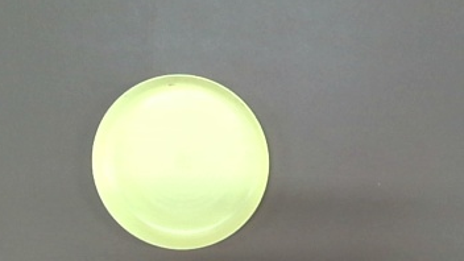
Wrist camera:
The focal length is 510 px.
the yellow plate range from camera: 55.3 centimeters.
the yellow plate width: 18.7 centimeters.
